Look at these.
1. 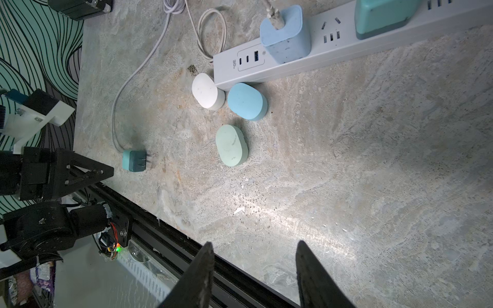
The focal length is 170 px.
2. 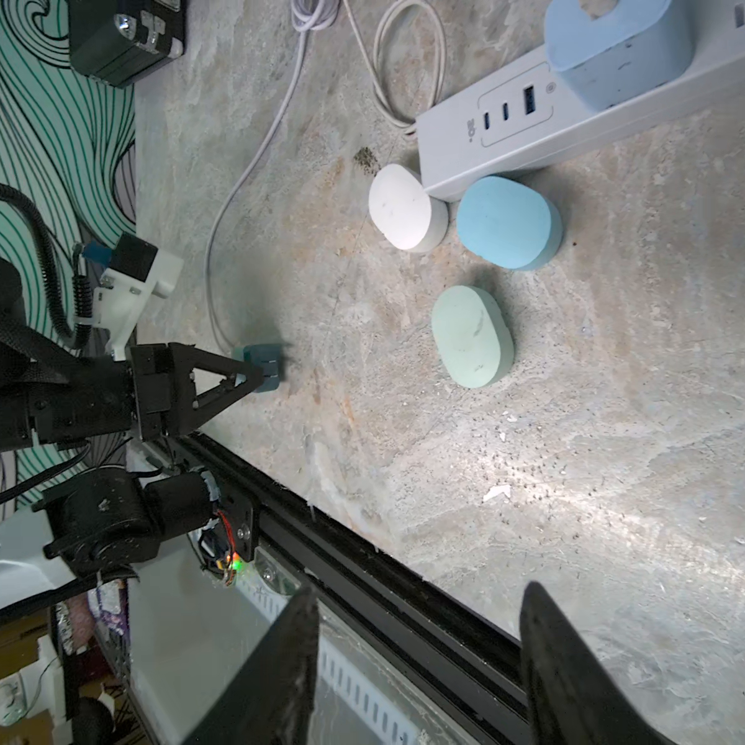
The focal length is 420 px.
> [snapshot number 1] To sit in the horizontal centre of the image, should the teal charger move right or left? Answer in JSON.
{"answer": "left"}
